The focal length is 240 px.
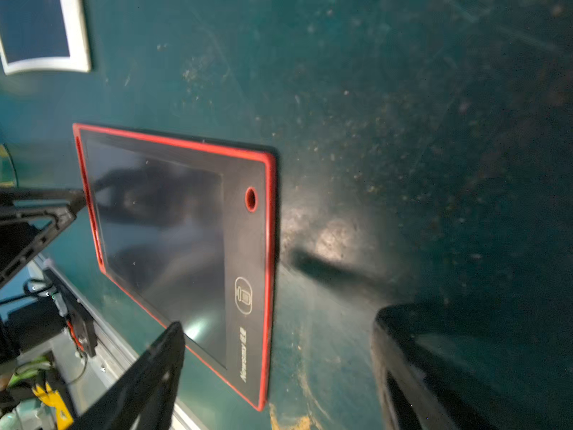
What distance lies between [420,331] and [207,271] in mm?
114

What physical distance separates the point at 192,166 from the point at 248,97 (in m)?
0.053

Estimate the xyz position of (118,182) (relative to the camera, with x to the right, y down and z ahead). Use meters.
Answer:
(-0.137, -0.025, 0.186)

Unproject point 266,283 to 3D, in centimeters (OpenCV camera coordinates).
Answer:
(-1.0, 3.2, 12.2)

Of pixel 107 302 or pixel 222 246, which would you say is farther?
pixel 107 302

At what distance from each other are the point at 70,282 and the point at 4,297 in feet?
0.294

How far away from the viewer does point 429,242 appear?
3.19 inches

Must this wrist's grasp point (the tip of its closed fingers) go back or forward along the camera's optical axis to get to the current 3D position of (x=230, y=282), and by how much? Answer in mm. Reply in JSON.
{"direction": "forward", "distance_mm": 42}

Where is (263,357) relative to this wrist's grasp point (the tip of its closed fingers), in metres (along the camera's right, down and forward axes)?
(-0.008, 0.028, 0.041)

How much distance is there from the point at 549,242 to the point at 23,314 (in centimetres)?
52.8

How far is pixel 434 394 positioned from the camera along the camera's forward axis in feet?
0.217

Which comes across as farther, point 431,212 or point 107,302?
point 107,302

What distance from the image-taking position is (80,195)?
216 mm

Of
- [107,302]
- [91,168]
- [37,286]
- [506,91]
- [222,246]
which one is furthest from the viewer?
[37,286]

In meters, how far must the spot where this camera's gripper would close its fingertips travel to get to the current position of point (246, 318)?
0.046

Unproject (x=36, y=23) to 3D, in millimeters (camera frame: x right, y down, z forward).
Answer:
(-229, -162, 198)

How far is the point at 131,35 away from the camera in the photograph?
0.446 feet

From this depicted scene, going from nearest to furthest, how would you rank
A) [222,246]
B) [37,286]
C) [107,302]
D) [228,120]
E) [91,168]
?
[228,120]
[222,246]
[91,168]
[107,302]
[37,286]

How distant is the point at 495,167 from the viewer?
0.068m

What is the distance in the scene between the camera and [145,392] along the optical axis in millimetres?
71

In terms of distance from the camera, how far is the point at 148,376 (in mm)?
71

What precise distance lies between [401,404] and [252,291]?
75mm

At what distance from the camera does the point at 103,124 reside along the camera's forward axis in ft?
0.594

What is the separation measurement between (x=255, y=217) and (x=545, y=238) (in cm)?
9.5

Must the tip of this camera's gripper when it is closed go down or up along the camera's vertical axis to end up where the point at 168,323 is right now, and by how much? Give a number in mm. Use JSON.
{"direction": "down", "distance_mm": 37}

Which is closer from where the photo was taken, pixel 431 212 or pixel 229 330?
pixel 431 212

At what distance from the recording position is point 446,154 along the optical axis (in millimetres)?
73
